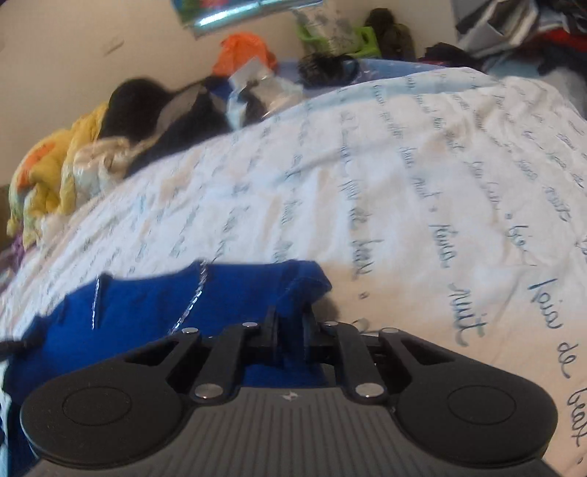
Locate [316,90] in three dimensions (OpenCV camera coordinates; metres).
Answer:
(0.065, -0.395, 0.621)

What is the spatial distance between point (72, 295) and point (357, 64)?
83.0 cm

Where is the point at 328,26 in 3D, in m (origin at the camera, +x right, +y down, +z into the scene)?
(0.295, -1.677, 1.597)

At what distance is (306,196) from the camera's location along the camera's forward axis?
0.879 ft

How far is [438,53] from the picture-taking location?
105.2 centimetres

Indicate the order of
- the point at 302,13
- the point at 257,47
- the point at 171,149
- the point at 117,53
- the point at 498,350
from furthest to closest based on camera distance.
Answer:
the point at 302,13 → the point at 117,53 → the point at 257,47 → the point at 171,149 → the point at 498,350

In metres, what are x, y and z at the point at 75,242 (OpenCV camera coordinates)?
(-0.449, -0.006, 0.442)

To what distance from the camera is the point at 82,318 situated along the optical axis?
252mm

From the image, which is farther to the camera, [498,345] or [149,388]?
[498,345]

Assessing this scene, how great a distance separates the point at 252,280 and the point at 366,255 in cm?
8.8

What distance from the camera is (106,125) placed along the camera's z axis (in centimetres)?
68.2

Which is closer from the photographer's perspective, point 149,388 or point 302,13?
point 149,388

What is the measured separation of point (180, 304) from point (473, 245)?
23.9 centimetres

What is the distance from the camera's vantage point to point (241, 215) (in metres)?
0.286

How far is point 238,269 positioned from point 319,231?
0.074 meters

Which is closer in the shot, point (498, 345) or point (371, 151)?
point (498, 345)

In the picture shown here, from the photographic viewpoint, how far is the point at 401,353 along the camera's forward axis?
0.230 feet

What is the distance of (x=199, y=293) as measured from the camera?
0.219 m

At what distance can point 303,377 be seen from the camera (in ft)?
0.380

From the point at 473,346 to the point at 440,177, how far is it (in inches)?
6.47

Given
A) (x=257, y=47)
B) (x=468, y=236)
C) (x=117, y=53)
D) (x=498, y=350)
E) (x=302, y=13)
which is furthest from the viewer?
(x=302, y=13)

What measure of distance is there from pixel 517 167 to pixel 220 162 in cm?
40.8

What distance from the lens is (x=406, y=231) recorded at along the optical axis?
0.652 ft
